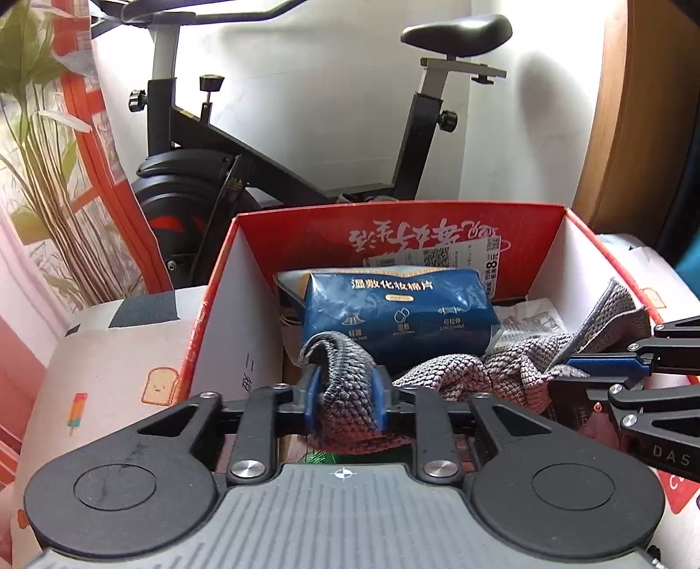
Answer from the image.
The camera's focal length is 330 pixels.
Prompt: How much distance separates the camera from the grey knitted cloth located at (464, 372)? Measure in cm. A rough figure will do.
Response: 17 centimeters from the camera.

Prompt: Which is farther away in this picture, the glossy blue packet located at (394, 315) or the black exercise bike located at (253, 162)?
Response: Looks like the black exercise bike.

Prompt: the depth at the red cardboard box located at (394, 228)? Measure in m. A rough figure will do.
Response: 0.26 meters or so.

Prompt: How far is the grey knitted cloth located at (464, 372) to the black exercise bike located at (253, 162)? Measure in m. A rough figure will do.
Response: Roughly 0.66 meters.

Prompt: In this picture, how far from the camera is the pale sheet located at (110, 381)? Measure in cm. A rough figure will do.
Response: About 28 centimeters from the camera.

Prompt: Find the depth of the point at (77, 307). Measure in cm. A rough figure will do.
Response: Estimated at 37 centimeters.

